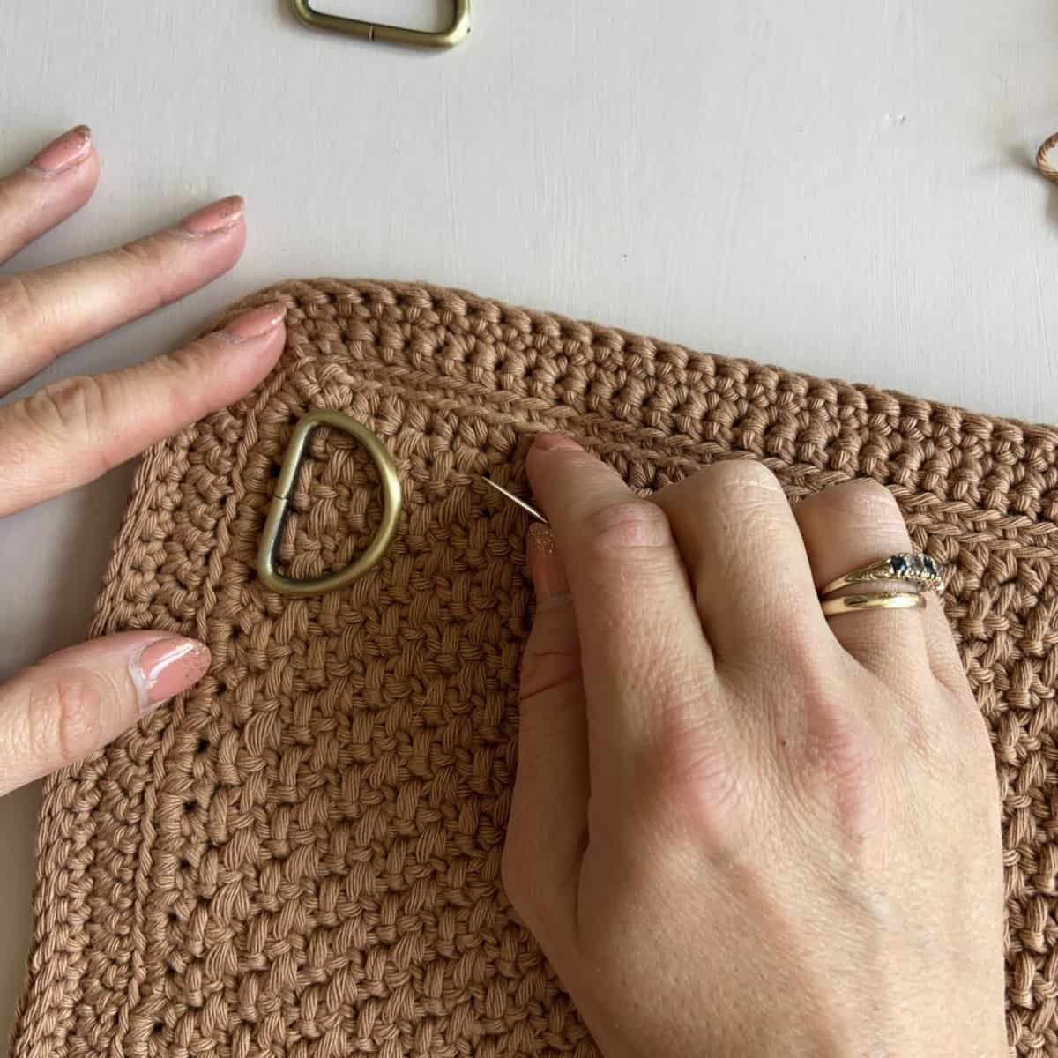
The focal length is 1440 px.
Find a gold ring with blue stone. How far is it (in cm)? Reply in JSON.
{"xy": [895, 571], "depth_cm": 23.0}
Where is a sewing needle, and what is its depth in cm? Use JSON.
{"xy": [515, 499], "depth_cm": 24.7}
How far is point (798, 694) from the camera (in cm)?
21.7
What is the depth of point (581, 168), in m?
0.280
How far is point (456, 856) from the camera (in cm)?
24.9
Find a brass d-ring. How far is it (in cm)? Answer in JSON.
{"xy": [289, 487], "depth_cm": 25.6}
